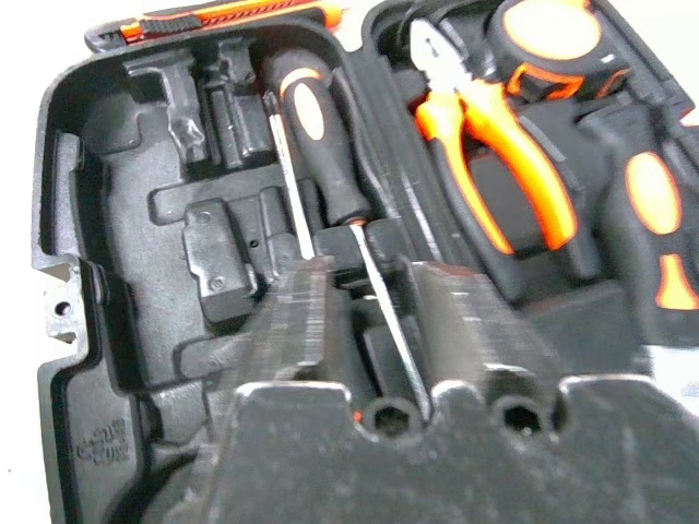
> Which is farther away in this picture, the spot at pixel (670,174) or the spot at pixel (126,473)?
The spot at pixel (670,174) is further.
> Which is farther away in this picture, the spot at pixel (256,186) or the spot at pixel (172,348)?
The spot at pixel (256,186) is further.
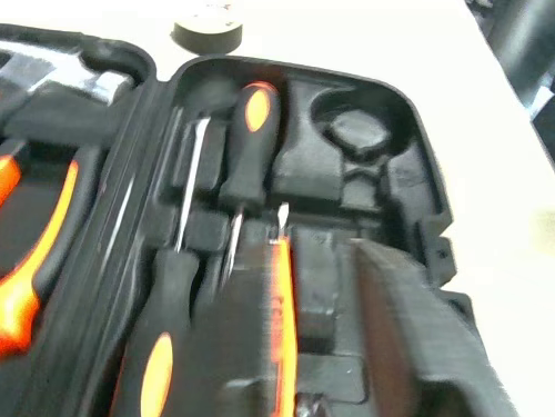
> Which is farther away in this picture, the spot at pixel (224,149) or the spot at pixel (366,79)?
The spot at pixel (366,79) is further.
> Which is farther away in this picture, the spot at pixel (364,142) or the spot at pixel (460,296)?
The spot at pixel (364,142) is further.
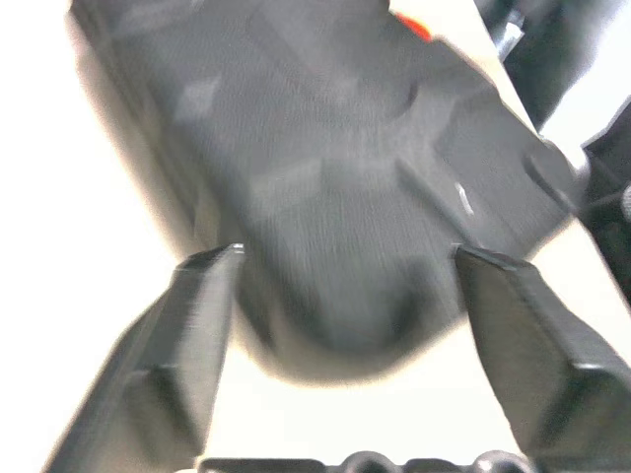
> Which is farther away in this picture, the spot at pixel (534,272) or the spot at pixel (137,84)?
The spot at pixel (137,84) is further.
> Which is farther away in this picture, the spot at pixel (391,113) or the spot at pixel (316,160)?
The spot at pixel (391,113) is further.
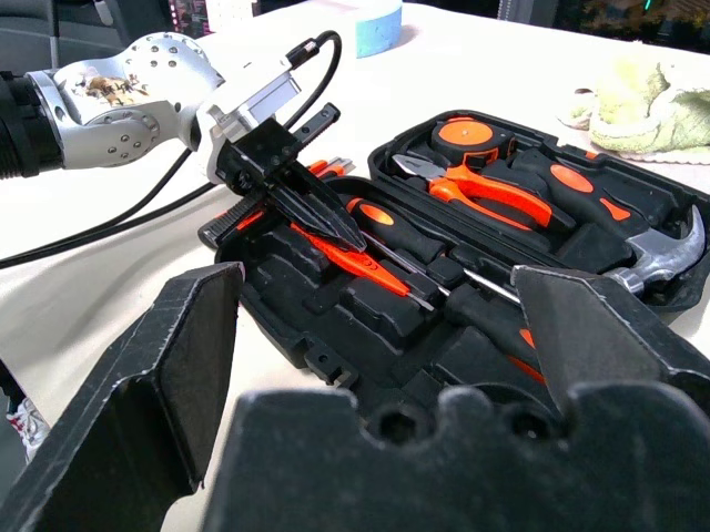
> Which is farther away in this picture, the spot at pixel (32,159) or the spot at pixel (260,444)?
The spot at pixel (32,159) is further.
